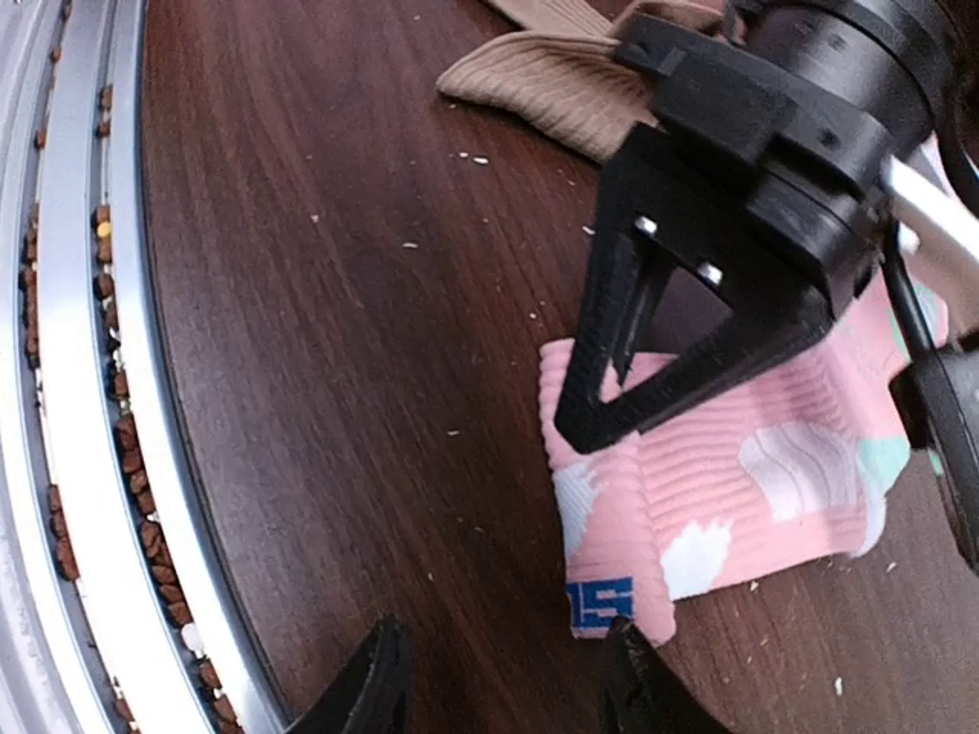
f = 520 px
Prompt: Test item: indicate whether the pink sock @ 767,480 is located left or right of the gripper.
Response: right

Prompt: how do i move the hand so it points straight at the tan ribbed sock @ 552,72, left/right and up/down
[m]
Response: 0.02 to the right and 0.12 up

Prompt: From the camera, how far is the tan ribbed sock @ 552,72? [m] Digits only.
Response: 0.20

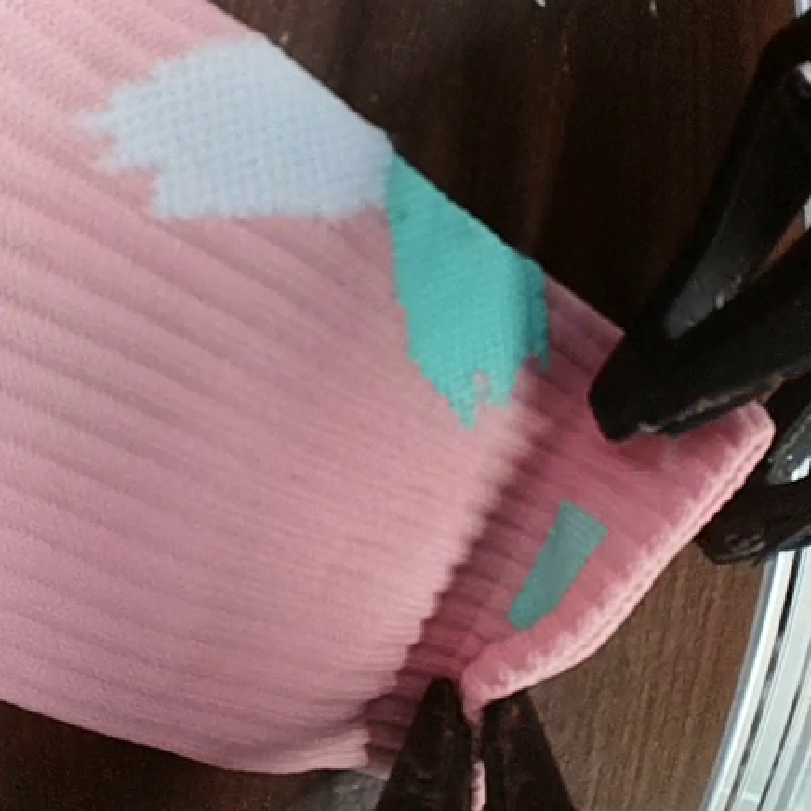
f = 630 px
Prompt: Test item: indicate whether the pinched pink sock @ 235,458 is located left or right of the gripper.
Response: left

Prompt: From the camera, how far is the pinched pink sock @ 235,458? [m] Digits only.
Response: 0.07

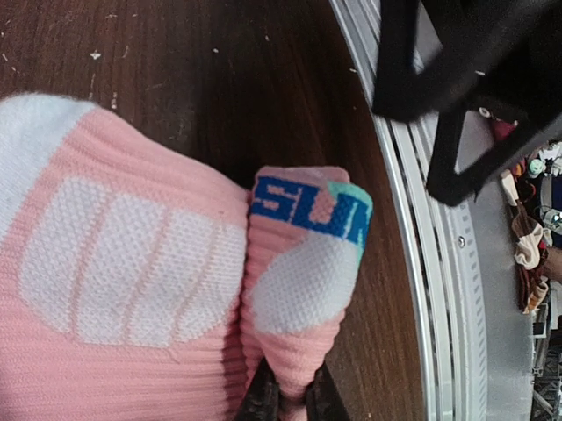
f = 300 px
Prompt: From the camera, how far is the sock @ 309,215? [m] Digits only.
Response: 0.08

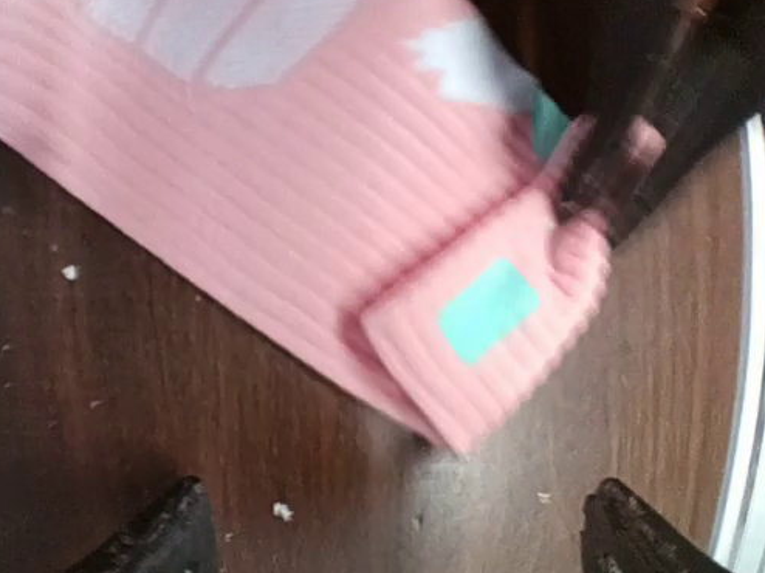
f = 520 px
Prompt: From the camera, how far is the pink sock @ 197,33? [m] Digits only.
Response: 0.10

